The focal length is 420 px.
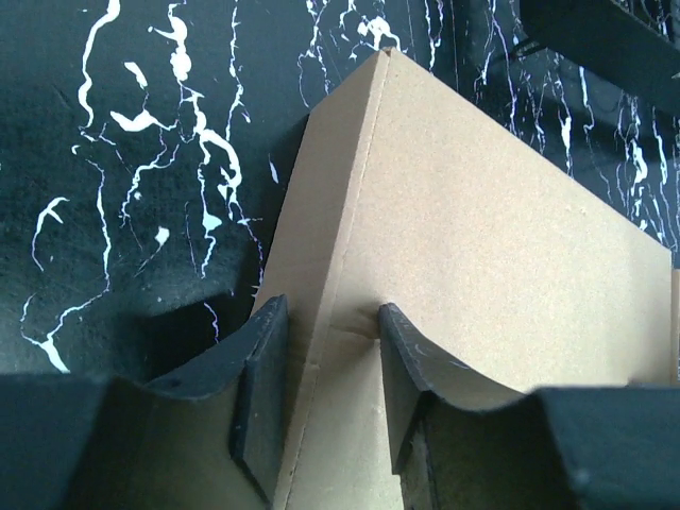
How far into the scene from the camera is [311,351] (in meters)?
0.129

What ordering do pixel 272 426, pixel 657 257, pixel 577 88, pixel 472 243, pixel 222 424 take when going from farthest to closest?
pixel 577 88 > pixel 657 257 > pixel 472 243 > pixel 272 426 > pixel 222 424

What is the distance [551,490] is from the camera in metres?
0.034

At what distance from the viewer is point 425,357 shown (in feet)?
0.304

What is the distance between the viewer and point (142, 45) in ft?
0.565

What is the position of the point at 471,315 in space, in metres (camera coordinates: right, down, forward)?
(0.053, 0.023, 0.171)

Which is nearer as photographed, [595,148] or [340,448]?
[340,448]

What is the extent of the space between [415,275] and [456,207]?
3.7 cm

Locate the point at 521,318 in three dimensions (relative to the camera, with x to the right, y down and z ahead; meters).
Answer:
(0.082, 0.027, 0.187)

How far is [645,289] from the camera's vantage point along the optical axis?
0.835ft

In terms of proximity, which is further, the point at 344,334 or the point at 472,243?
the point at 472,243

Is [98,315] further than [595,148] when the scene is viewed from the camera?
No

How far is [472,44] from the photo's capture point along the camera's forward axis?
0.286 metres

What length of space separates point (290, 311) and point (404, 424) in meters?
0.073

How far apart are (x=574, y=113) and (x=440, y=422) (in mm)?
370

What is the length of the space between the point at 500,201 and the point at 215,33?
15.2cm

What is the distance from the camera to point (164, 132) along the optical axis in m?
0.173

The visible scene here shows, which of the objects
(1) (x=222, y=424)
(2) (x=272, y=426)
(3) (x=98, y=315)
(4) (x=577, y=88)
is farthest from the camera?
(4) (x=577, y=88)

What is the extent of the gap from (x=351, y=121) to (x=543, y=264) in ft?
0.384

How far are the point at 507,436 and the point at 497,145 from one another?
17.5cm

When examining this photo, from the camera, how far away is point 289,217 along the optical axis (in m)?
0.180

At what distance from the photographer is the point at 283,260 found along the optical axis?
17.0 centimetres

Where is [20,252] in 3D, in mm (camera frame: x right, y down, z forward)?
(-113, -2, 144)
